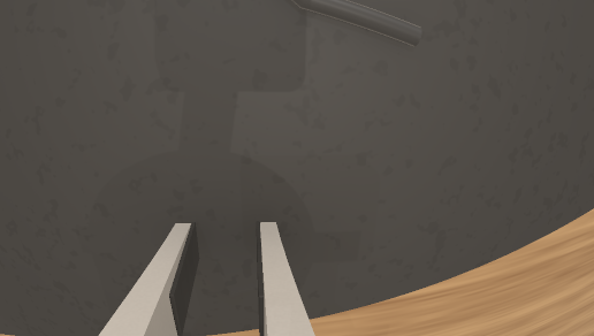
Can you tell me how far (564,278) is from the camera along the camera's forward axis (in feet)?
0.51

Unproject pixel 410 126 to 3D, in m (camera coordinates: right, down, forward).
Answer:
(0.040, -0.014, 0.113)

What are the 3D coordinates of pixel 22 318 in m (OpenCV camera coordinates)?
(-0.154, 0.093, 0.137)

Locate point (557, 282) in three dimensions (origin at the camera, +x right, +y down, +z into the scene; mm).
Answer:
(159, 71, 156)

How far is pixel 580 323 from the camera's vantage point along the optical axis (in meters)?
0.18

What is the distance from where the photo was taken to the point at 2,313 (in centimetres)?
13.6

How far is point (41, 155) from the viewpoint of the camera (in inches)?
4.15

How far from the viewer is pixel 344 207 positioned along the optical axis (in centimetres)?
12.2

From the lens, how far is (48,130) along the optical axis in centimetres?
10.2

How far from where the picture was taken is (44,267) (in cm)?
12.4

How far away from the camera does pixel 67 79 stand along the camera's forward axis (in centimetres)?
9.7

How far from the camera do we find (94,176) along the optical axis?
0.362 feet
